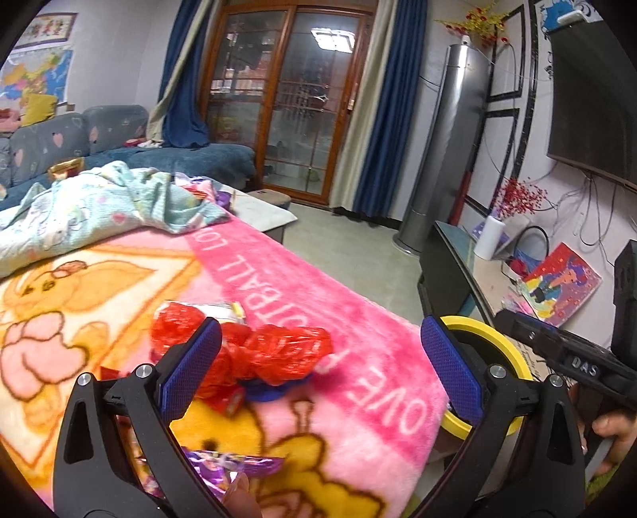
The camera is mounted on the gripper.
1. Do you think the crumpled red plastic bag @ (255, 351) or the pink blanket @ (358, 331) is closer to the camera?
the crumpled red plastic bag
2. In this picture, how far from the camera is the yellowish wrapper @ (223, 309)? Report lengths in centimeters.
24.6cm
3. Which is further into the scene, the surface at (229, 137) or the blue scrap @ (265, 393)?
the surface at (229, 137)
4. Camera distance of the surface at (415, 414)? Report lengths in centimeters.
19.8cm
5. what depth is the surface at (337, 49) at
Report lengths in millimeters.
1805mm
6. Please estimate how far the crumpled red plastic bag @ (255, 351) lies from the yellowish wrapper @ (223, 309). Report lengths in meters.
0.088m
